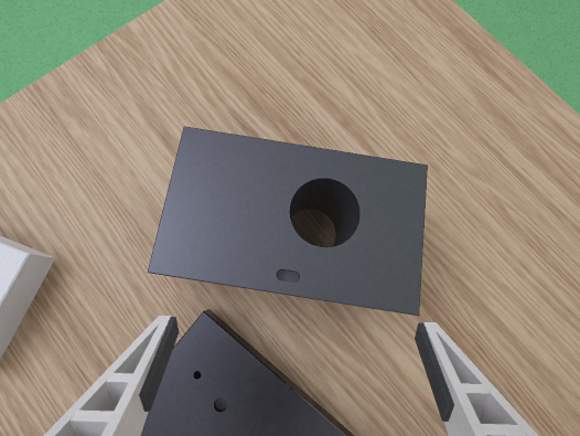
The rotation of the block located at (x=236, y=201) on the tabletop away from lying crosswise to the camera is 9 deg.
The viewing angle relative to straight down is 12 deg.
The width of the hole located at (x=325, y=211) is 3.4 centimetres.
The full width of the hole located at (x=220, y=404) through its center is 0.7 centimetres.
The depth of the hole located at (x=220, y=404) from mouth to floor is 0.5 centimetres.
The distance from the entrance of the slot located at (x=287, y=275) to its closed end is 0.5 centimetres.
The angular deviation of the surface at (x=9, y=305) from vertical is 0 deg.
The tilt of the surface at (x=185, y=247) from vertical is 90 deg.
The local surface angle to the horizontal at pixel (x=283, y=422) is 0 deg.
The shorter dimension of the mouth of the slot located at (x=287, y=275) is 0.5 centimetres.
